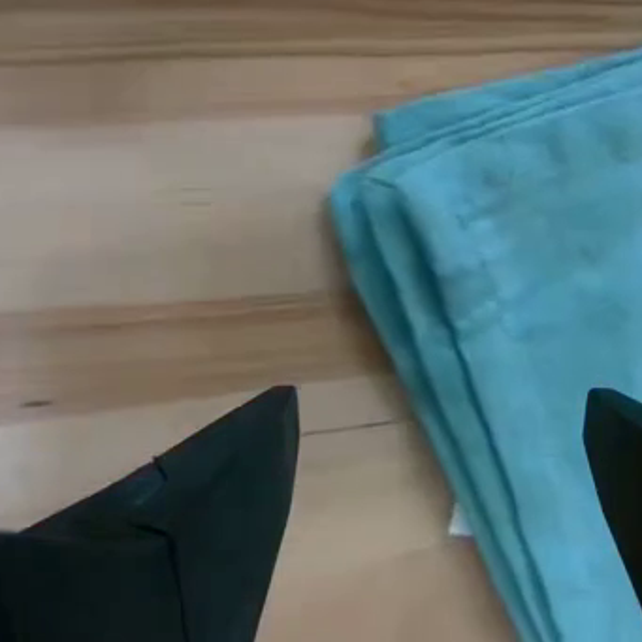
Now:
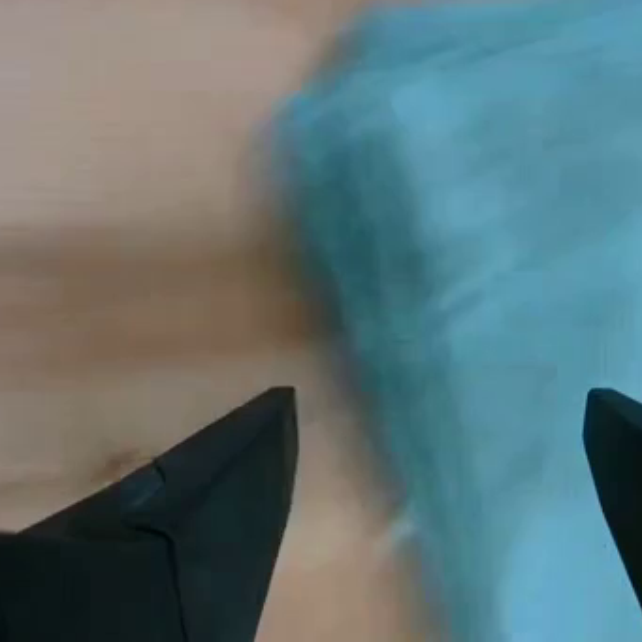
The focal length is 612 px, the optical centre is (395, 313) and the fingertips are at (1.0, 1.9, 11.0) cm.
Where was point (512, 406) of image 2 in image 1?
[543, 416]
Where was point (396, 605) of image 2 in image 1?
[461, 604]
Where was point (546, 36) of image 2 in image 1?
[535, 105]
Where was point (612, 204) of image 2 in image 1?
[610, 230]
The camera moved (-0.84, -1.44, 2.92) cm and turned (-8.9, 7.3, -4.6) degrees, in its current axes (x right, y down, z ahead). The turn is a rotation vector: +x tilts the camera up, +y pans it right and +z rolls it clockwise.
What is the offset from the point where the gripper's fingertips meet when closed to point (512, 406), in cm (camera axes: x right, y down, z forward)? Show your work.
Same point in image 1: (543, 416)
Lens distortion: small
Corrected for the turn = (543, 416) rotated by (8.9, -7.3, 4.6) degrees = (456, 327)
Disparity in y = 327 - 406 = -79 px
Pixels from centre = 327 - 313 = 14 px
Depth = (focal length × move down - pixels from centre × move ahead) / disparity = (612 × (-1.44) - 14 × 2.92) / (-79) = (-881.28 - 40.88) / (-79) = -922.16 / (-79) = 11.7 cm
Right of the camera = (x - centre x) × depth / focal length = (512 - 395) × 11.7 / 612 = 2.2 cm
Down from the camera = (y - centre y) × depth / focal length = (406 - 313) × 11.7 / 612 = 1.8 cm
From the fingertips = (right, down, depth) - fingertips = (2.2, 1.8, 11.7) - (1.0, 1.9, 11.0) = (1.2, -0.1, 0.7) cm
Between the fingers? maybe
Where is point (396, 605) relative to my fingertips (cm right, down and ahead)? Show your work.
Same point in image 1: (461, 604)
Lens distortion: small
Corrected for the turn = (461, 604) rotated by (8.9, -7.3, 4.6) degrees = (363, 495)
Disparity in y = 495 - 605 = -110 px
Pixels from centre = 495 - 313 = 182 px
Depth = (focal length × move down - pixels from centre × move ahead) / disparity = (612 × (-1.44) - 182 × 2.92) / (-110) = (-881.28 - 531.44) / (-110) = -1412.72 / (-110) = 12.8 cm
Right of the camera = (x - centre x) × depth / focal length = (396 - 395) × 12.8 / 612 = 0.0 cm
Down from the camera = (y - centre y) × depth / focal length = (605 - 313) × 12.8 / 612 = 6.1 cm
From the fingertips = (right, down, depth) - fingertips = (0.0, 6.1, 12.8) - (1.0, 1.9, 11.0) = (-1.0, 4.2, 1.8) cm
Between the fingers? no
